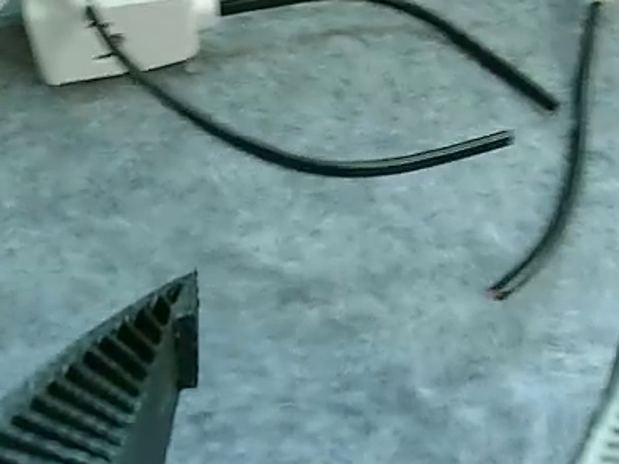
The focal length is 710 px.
The surface at column 57, row 86 and the surface at column 403, row 24 differ in depth, and the closer of them is the surface at column 57, row 86.
Depth-wise, the surface at column 231, row 423 exceeds the surface at column 602, row 420 by 8 centimeters.
Measured point to point, the surface at column 289, row 431 and the surface at column 84, row 180 are 9 centimeters apart.
In the real scene, the surface at column 403, row 24 and the surface at column 57, row 86 are separated by 12 centimeters, point to point.
Relative to the camera, the surface at column 289, row 431 sits at a depth of 17 centimeters.
